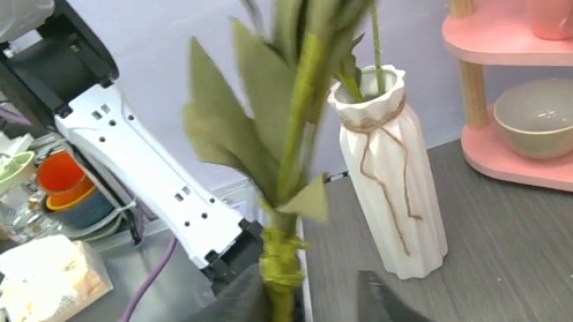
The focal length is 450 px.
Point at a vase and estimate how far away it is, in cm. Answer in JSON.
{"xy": [381, 141], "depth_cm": 40.5}
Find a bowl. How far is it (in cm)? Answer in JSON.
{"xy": [545, 117], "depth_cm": 56.5}
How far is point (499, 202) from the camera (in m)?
0.57
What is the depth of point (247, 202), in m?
0.76
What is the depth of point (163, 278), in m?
0.70
